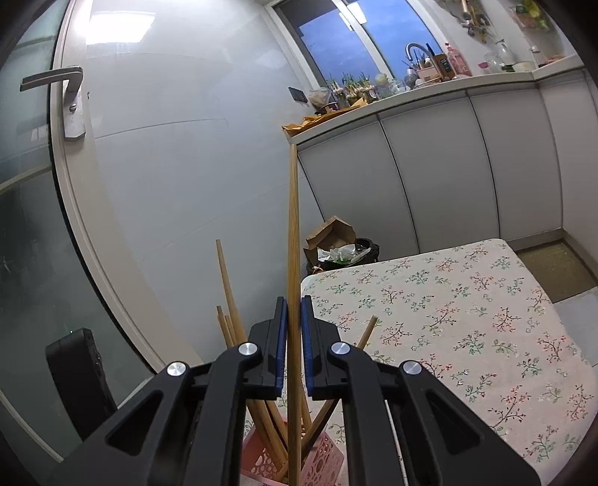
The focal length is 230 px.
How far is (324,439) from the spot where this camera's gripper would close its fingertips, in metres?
0.149

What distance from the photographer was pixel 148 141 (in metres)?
0.436

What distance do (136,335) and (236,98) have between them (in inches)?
32.62

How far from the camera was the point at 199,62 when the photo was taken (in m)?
0.576

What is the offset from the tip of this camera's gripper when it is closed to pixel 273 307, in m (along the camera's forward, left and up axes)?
(0.576, 0.069, -0.150)

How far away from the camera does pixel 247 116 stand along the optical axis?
2.477ft

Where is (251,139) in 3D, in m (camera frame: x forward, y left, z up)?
(0.759, 0.155, 0.390)

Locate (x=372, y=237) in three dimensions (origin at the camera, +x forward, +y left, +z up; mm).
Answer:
(998, -352, 44)

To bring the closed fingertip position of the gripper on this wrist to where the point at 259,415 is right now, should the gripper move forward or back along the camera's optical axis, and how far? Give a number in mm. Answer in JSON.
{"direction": "forward", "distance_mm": 45}

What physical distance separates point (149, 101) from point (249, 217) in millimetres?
469

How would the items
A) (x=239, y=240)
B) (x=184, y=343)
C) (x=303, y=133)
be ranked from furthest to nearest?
(x=303, y=133) → (x=239, y=240) → (x=184, y=343)

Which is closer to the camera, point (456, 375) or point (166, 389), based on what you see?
point (166, 389)

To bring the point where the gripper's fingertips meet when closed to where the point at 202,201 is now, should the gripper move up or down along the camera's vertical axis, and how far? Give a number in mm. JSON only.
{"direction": "up", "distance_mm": 156}

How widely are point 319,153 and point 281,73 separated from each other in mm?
653

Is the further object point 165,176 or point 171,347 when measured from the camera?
point 165,176

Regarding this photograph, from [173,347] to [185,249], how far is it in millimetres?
259

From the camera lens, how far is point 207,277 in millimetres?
538

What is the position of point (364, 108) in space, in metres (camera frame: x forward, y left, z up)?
(0.750, -0.272, 0.539)

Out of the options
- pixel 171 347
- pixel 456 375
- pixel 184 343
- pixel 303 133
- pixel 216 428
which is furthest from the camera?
pixel 303 133

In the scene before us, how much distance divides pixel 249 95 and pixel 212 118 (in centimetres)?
28.2

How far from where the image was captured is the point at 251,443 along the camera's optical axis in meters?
0.165

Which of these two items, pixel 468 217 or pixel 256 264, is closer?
pixel 256 264

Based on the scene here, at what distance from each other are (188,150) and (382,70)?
4.562 ft

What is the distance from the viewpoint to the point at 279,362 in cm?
7.6

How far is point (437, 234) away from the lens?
0.845 meters

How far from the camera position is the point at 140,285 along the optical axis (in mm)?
283

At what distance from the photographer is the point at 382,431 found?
42mm
